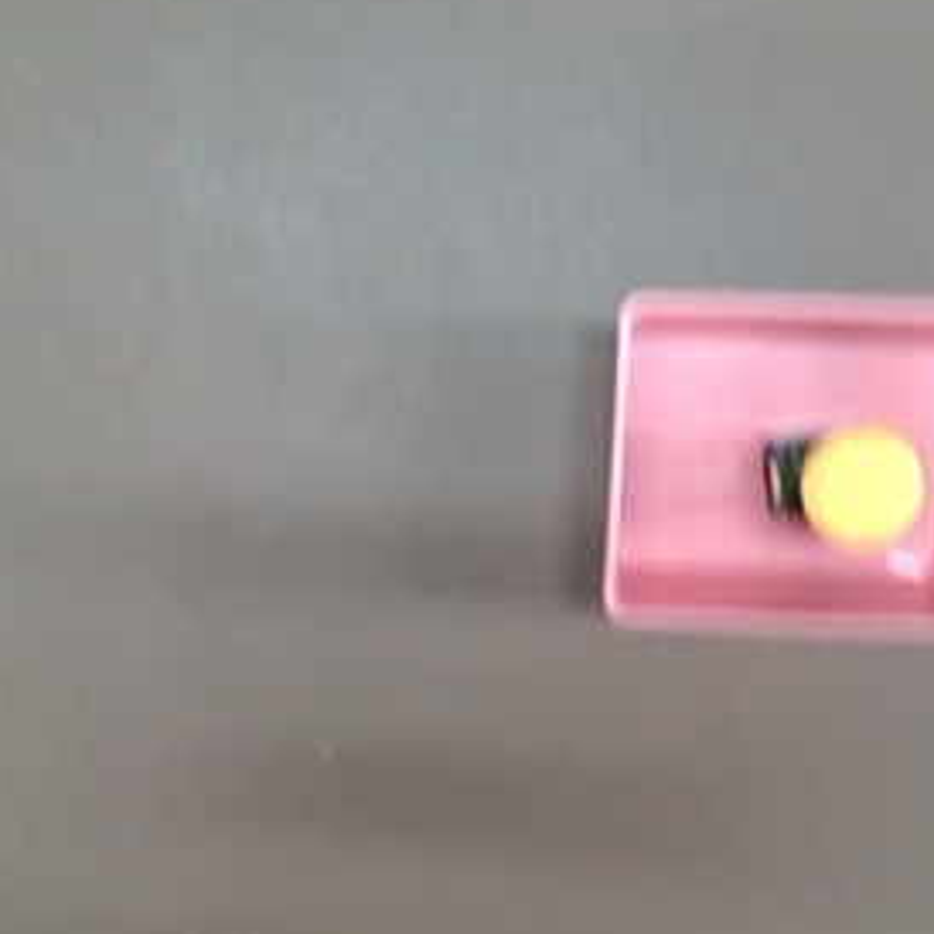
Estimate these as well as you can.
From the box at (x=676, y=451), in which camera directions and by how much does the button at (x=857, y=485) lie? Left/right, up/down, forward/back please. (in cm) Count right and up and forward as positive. [4, -2, -8]
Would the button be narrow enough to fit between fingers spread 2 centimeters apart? no
